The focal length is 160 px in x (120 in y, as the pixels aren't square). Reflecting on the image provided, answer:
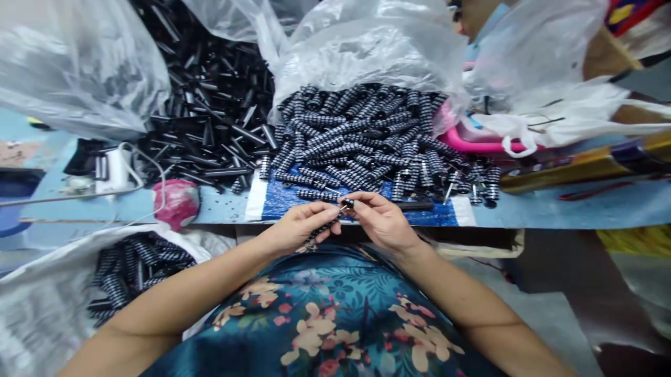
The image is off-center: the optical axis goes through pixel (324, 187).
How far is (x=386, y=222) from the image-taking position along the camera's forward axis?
0.744 feet

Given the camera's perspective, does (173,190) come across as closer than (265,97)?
Yes

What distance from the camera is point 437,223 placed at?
34.9 cm

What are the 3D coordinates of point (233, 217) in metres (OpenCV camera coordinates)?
(-0.202, 0.088, 0.364)

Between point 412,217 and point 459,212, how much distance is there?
0.098 m

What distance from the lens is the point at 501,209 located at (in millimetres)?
356

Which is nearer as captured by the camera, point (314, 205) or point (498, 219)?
point (314, 205)

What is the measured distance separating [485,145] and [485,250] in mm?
392

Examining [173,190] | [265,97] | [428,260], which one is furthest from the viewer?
[265,97]

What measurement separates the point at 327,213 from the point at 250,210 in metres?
0.211

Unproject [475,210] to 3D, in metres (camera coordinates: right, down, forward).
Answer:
(0.331, 0.065, 0.357)

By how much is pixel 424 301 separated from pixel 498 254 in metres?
0.418

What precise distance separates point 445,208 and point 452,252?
267 mm

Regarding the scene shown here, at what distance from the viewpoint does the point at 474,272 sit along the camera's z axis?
971mm

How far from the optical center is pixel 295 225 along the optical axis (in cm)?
21.9

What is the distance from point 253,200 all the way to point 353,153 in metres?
0.263

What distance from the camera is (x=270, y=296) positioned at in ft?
0.711

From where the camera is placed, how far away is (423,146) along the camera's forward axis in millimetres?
355

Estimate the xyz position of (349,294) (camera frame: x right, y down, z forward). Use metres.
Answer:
(0.034, 0.188, 0.218)

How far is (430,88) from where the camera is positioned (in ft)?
0.877

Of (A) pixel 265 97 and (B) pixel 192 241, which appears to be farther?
(A) pixel 265 97

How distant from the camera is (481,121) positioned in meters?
0.319

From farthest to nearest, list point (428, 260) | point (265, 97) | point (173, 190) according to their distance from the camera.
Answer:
point (265, 97), point (173, 190), point (428, 260)
